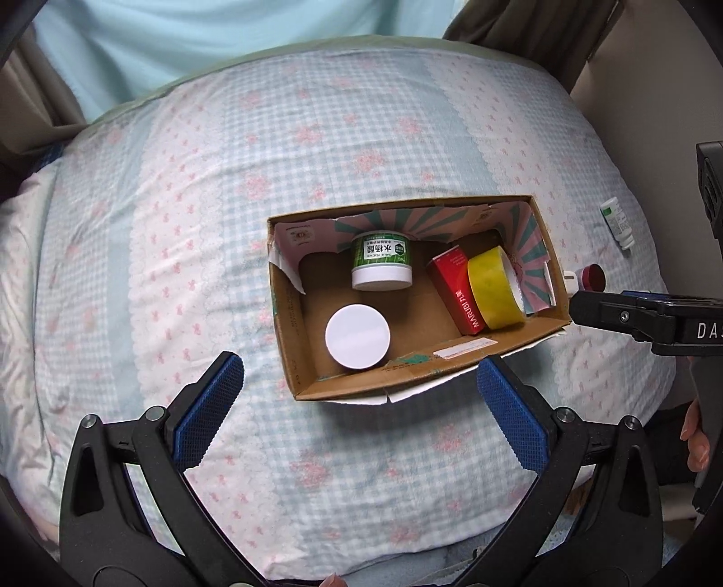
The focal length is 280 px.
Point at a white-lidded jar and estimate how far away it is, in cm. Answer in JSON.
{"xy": [358, 337], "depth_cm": 28.8}
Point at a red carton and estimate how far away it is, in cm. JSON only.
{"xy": [457, 289], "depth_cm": 31.5}
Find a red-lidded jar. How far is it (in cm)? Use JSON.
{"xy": [593, 278], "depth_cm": 33.9}
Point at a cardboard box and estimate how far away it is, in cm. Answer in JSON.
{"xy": [294, 343], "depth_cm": 25.6}
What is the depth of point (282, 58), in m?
0.446
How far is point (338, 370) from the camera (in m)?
0.314
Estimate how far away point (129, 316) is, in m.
0.309
